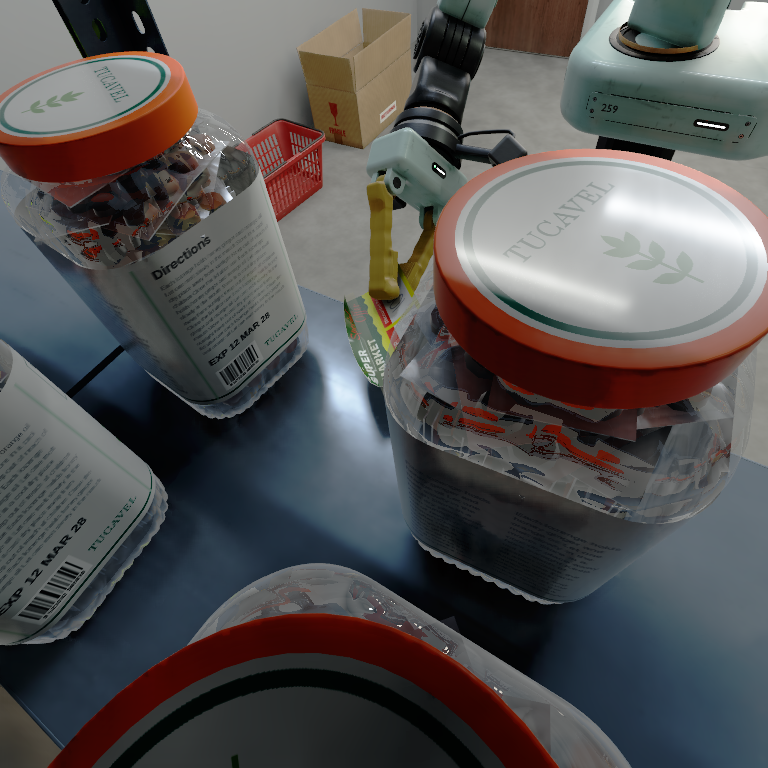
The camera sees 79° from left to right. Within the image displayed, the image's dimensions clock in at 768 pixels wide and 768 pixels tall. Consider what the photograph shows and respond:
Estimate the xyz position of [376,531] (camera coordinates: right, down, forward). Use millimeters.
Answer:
(-6, 111, 349)

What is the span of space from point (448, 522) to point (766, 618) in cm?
22.8

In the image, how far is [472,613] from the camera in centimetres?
31.2

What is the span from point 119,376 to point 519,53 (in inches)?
128.49

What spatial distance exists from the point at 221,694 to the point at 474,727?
0.049 metres

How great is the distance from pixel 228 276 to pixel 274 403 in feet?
0.452

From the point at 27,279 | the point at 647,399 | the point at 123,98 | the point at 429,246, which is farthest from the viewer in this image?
the point at 27,279

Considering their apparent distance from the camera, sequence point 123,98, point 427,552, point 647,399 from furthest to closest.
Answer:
point 427,552 > point 123,98 > point 647,399

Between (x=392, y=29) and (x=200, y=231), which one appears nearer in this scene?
(x=200, y=231)

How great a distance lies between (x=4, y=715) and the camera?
418 millimetres

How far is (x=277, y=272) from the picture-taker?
0.359 meters

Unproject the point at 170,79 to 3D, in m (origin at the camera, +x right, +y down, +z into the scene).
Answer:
(-0.121, -0.173, 0.264)

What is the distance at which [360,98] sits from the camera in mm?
2158

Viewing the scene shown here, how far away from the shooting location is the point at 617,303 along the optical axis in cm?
14.0

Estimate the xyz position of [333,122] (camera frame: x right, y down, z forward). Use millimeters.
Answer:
(-250, -1293, 2302)

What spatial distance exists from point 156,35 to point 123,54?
0.086 meters

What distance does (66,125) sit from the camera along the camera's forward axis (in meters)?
0.241

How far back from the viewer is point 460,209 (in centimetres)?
17.3

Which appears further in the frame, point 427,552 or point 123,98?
point 427,552

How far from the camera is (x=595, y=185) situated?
17.4cm

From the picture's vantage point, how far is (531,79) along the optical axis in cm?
260.7

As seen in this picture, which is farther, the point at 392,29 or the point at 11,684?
the point at 392,29

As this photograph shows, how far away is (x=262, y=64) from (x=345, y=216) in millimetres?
816
